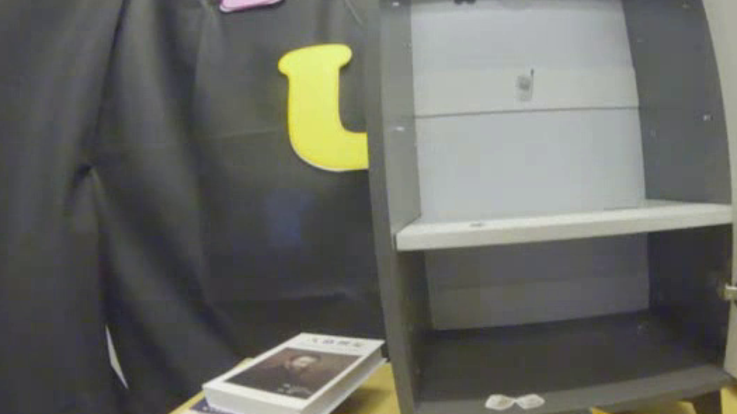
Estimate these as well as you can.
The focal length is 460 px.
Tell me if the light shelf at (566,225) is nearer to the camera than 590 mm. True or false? true
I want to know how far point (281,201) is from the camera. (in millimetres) ~1016 mm
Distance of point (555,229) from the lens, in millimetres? ~387 mm
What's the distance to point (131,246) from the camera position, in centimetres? ~105.1 cm
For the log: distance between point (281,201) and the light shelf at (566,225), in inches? ~29.1 in
